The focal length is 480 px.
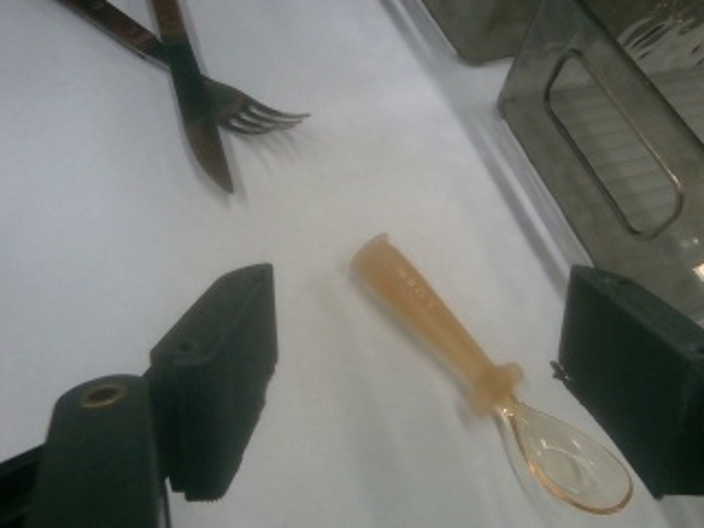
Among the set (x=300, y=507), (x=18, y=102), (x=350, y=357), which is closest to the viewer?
(x=300, y=507)

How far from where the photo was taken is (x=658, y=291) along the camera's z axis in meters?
0.181

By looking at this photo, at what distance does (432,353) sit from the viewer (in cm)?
19.0

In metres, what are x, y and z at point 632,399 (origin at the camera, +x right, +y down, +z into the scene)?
(0.046, 0.022, 0.076)

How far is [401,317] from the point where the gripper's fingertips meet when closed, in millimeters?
84

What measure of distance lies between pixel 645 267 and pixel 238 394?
0.173 meters

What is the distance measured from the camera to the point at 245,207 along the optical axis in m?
0.216

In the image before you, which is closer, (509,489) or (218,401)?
(218,401)

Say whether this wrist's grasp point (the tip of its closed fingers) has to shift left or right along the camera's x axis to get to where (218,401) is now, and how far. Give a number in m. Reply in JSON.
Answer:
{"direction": "left", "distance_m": 0.034}

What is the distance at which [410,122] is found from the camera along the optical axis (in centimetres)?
25.0

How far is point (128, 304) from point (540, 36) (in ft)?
0.694

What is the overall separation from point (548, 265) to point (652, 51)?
6.23 inches

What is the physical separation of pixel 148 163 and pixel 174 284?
0.213 feet

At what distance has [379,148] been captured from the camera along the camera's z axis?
24.0cm

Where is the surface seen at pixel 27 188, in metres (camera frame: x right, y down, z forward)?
(-0.139, -0.033, 0.212)

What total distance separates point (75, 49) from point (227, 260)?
153 mm

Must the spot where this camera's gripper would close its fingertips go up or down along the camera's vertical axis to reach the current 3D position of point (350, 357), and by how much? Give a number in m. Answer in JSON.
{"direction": "down", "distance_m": 0.030}

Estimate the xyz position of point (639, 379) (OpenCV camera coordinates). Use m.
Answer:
(0.046, 0.019, 0.074)

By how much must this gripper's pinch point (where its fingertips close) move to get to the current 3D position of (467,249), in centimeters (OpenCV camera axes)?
(3.8, -1.3, 10.3)

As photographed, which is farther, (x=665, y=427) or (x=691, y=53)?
(x=691, y=53)

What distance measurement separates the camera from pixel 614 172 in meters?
0.239

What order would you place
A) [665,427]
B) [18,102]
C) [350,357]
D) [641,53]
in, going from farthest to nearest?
[641,53]
[18,102]
[350,357]
[665,427]

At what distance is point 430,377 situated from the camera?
185 millimetres

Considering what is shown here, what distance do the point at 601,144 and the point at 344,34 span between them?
15.9 centimetres

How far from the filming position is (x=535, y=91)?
8.81 inches

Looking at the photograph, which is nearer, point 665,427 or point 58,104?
point 665,427

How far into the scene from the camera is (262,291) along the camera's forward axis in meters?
0.092
